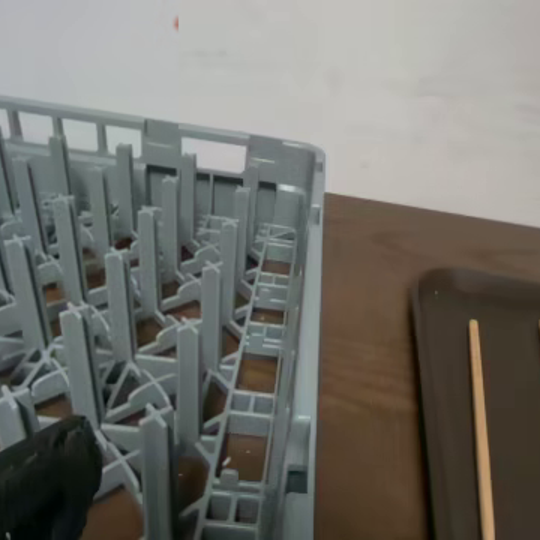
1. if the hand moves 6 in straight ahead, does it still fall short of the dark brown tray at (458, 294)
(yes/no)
yes
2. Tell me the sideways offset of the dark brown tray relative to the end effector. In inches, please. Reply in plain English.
Roughly 4.8 in to the right for the dark brown tray.
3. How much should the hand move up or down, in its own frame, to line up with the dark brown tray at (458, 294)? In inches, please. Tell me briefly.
The gripper should go 5.7 in down.
